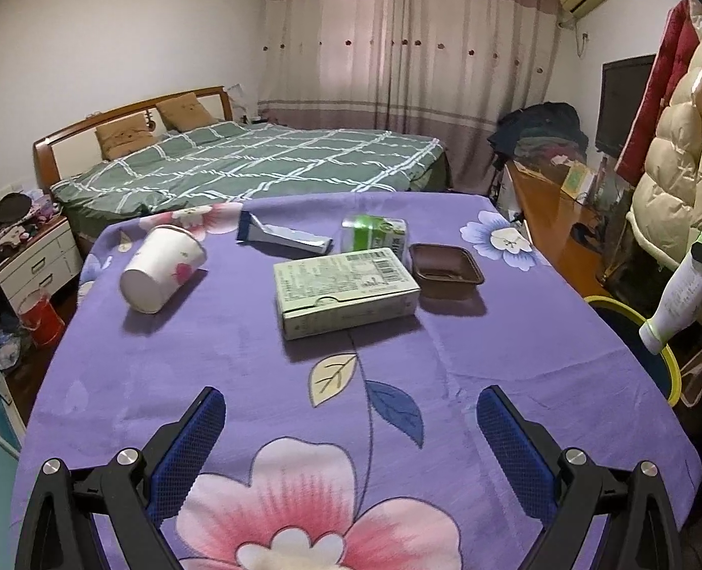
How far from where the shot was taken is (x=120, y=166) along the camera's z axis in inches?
56.12

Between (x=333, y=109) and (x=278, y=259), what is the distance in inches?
120.78

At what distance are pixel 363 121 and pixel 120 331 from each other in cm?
310.3

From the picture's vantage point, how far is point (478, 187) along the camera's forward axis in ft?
8.842

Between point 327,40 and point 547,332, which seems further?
point 327,40

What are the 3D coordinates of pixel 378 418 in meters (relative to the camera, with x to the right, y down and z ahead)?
(0.018, 0.089, 0.194)

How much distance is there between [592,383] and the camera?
0.210 meters

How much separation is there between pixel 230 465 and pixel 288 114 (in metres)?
3.516

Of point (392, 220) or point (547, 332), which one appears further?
point (392, 220)

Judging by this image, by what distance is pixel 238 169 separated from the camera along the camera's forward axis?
1.294m

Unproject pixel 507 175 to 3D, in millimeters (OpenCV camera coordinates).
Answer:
(982, -702, 1699)

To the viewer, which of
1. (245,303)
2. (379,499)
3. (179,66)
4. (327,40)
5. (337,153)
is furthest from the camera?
(327,40)

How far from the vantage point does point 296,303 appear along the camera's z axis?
0.240 meters

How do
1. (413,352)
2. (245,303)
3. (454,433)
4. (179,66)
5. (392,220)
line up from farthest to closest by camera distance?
(179,66) > (392,220) > (245,303) > (413,352) > (454,433)

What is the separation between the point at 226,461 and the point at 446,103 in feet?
10.046

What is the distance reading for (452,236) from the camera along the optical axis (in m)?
0.411

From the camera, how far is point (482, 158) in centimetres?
254.1

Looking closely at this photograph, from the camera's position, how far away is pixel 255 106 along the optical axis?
3005mm

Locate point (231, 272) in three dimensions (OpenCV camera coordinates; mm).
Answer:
(-132, -15, 325)

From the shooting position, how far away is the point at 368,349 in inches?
9.62

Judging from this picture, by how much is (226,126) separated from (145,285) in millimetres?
2554

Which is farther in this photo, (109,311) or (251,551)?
(109,311)

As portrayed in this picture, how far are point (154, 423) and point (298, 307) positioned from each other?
0.143 meters
